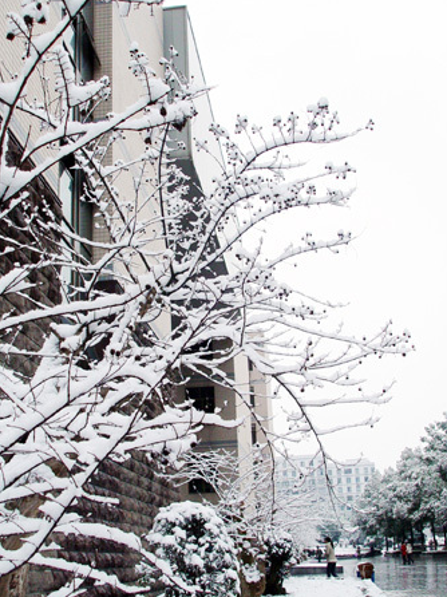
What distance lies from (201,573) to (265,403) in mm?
46389

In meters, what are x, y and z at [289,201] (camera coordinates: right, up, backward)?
(0.47, 0.69, -4.81)

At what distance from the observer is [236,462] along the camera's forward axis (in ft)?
36.3

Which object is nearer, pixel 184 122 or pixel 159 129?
pixel 184 122

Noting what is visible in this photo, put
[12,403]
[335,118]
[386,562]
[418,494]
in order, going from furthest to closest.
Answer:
[418,494], [386,562], [335,118], [12,403]

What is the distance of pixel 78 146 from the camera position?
1.99m

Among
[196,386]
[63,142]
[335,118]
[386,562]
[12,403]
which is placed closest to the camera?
[63,142]

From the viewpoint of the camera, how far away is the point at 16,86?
187 cm

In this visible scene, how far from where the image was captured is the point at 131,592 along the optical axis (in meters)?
2.78

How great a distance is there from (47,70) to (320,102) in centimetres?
611

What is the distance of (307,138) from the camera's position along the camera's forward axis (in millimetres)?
4474

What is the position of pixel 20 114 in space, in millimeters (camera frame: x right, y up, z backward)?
(-2354, 2136, -7748)

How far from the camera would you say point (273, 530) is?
1562cm

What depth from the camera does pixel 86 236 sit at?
1155 centimetres

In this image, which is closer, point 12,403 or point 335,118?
point 12,403

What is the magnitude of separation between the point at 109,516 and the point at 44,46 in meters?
10.3

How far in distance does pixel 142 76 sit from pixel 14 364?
17.5 ft

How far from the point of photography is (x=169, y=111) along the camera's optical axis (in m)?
2.24

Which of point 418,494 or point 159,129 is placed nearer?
point 159,129

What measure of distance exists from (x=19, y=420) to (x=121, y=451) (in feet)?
2.45

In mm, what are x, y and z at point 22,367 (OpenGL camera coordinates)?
(-2305, -787, -7725)

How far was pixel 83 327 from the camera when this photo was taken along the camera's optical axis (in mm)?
3962

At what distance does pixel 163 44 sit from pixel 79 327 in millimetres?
17012
